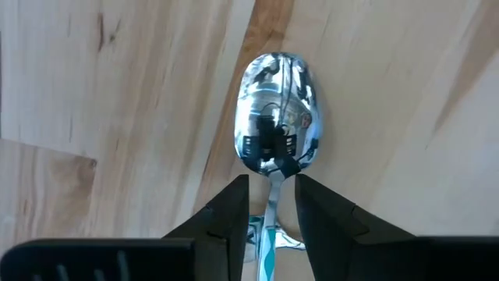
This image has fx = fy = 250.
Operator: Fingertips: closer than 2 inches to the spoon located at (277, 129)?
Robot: Yep
